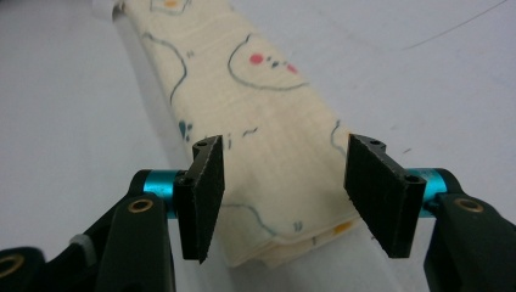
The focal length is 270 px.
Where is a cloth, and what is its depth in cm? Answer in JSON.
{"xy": [242, 97], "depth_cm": 12.9}
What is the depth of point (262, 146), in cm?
10.7
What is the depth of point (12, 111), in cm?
18.2
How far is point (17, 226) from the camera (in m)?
0.132
